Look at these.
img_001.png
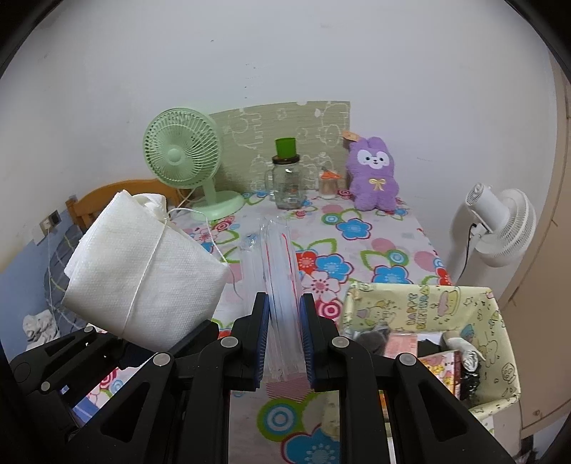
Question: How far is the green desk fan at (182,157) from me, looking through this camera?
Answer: 0.439 m

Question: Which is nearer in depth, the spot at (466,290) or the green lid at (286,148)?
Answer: The spot at (466,290)

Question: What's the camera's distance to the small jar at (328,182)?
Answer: 0.580 m

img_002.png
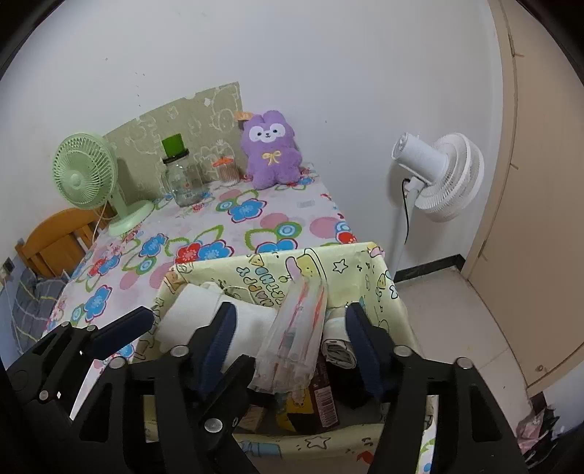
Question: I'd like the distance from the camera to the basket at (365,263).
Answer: 0.189 m

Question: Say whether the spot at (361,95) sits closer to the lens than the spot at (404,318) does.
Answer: No

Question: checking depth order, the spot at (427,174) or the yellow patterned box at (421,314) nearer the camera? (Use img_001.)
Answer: The yellow patterned box at (421,314)

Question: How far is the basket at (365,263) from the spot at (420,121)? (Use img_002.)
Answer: 0.698 m

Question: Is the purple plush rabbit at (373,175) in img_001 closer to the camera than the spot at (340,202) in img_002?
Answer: Yes

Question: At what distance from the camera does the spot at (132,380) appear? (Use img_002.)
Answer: 0.057 m

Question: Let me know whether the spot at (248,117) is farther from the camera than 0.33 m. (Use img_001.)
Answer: Yes

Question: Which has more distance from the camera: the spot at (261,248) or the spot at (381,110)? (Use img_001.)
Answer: The spot at (381,110)

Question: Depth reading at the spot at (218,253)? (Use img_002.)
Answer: 0.361 m

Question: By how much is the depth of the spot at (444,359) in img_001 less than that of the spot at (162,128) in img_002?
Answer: 0.355 m

